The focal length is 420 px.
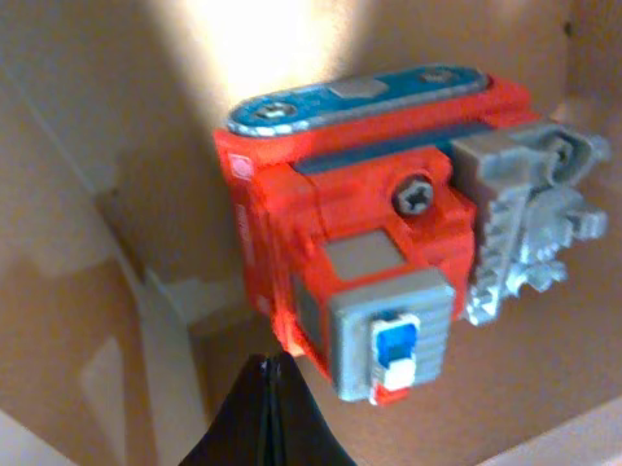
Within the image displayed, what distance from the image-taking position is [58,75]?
0.111 metres

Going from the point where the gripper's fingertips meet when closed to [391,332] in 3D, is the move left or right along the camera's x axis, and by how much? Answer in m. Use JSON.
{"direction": "right", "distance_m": 0.025}

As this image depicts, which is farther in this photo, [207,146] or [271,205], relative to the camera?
[207,146]

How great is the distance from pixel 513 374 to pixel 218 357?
0.346ft

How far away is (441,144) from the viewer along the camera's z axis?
0.108 m

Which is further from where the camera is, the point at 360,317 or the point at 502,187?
the point at 502,187

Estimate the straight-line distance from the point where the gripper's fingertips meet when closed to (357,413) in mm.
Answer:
54

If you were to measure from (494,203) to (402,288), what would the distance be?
0.036 metres

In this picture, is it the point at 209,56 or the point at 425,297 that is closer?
the point at 425,297

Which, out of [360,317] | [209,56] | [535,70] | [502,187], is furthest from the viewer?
[535,70]

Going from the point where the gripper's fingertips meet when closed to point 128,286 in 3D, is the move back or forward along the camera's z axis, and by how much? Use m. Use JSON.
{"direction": "forward", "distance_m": 0.038}

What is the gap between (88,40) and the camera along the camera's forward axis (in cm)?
11.0

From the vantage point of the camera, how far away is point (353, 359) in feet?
0.269

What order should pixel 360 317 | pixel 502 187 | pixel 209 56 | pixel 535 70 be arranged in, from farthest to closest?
1. pixel 535 70
2. pixel 209 56
3. pixel 502 187
4. pixel 360 317

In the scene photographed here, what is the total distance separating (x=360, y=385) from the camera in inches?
3.38

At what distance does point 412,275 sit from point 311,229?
0.077 ft

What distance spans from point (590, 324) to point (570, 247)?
0.035 metres

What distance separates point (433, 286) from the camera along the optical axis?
8.1 centimetres

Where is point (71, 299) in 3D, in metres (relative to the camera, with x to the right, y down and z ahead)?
(-0.057, 0.016, 0.094)

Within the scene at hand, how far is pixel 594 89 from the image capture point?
169 mm

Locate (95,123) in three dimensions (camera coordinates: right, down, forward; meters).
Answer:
(-0.066, -0.033, 0.121)

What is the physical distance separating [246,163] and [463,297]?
65mm

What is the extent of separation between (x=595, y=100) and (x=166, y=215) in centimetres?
16.7

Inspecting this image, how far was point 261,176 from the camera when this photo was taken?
0.329 ft

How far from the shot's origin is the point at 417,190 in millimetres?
100

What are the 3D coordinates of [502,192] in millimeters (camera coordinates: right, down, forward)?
(43, -9, 100)

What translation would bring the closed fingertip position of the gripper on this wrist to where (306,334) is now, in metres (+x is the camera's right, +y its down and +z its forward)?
(0.009, -0.011, 0.003)
